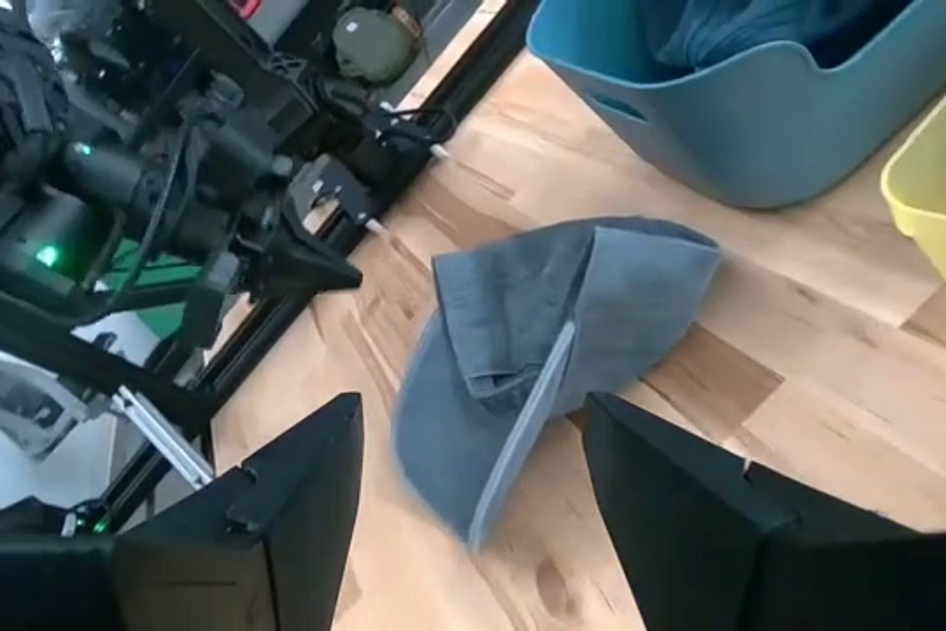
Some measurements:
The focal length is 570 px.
- left/right shift for the yellow bin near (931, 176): Right: 190 mm.
- left/right shift for the grey hat: Right: 57 mm.
- the yellow bin above/below tool axis (wrist cam): Up: 29 mm.
- TCP approach distance the grey hat: 273 mm.
